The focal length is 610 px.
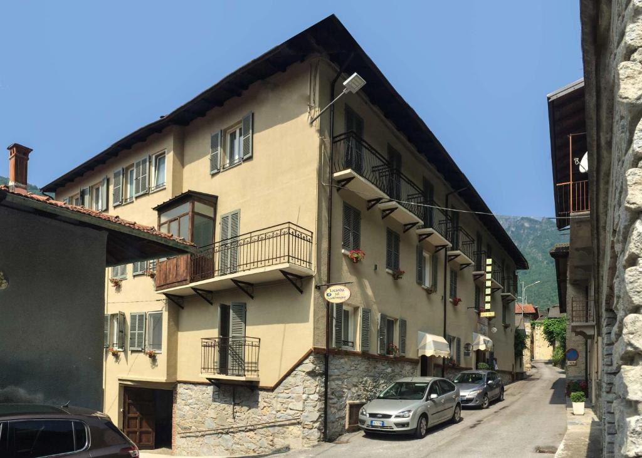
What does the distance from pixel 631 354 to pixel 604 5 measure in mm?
2749

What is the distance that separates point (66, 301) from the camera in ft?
32.6

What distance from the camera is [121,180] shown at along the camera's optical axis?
2569 centimetres

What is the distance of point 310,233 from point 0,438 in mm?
11610

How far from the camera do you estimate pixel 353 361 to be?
18484 mm

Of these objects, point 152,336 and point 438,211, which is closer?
point 152,336

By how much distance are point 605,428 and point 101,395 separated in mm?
7873

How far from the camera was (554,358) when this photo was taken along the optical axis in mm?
60562

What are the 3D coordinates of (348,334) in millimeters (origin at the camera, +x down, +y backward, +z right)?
(3256, -18688, 857)

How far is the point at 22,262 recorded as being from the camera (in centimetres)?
939

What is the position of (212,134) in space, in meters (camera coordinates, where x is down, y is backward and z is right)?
(-3.32, -21.31, -3.79)

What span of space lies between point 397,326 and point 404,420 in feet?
18.9

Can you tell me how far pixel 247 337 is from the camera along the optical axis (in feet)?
59.0

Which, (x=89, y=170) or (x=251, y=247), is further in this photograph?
(x=89, y=170)

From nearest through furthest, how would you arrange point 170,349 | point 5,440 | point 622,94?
point 622,94 < point 5,440 < point 170,349

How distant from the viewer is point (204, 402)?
19.6 m

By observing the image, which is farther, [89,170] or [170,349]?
[89,170]

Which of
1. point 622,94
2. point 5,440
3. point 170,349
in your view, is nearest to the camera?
point 622,94

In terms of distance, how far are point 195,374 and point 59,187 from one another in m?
14.9

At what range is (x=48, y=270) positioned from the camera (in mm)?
9734

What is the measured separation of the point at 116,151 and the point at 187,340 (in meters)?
9.25

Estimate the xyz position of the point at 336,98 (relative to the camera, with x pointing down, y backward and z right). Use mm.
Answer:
(-3645, -17000, 447)

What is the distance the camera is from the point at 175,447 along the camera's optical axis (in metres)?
20.8
